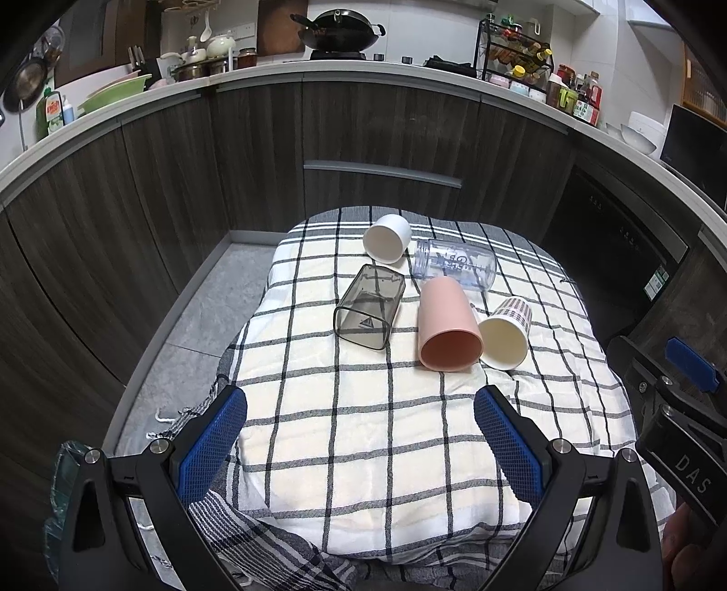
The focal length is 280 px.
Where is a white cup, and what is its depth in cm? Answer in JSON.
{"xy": [387, 238], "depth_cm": 41.6}
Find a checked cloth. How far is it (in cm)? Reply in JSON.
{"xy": [359, 456], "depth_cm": 24.3}
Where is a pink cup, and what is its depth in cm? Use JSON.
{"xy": [450, 341], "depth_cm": 32.7}
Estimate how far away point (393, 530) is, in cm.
19.3
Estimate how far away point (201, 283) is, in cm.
104.3
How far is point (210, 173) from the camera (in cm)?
90.3
